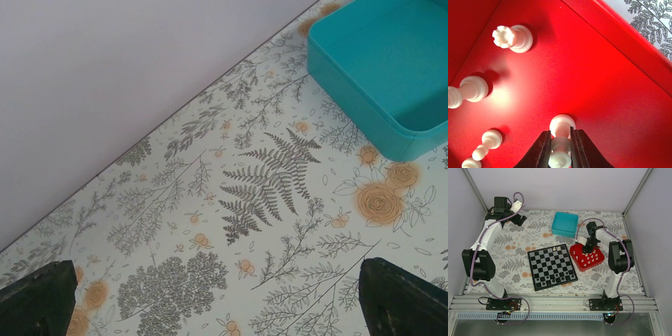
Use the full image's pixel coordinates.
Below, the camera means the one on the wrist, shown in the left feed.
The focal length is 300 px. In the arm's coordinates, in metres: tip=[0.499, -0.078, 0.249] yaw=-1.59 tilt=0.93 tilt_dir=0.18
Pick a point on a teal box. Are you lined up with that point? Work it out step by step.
Teal box: at (416, 62)
Where the gripper would land if lowered straight down: (278, 306)
Gap right in the image ≈ 0.193 m
Gap up in the image ≈ 0.264 m
Image right, in the arm's axes = (cos(yaw), sin(yaw)) = (cos(-1.59), sin(-1.59)) = (-0.019, -1.000)
Image up, in the arm's axes = (-sin(yaw), cos(yaw)) = (1.000, -0.019)
Move = gap right * image right + gap up * image up = 0.193 * (-0.019, -1.000) + 0.264 * (1.000, -0.019) = (0.260, -0.198) m
New position = tip + move = (0.499, -0.078) + (0.260, -0.198) = (0.759, -0.276) m
Length of the move = sqrt(0.260^2 + (-0.198)^2) = 0.327 m
Lined up (within 0.02 m)? 0.327 >= 0.02, so no
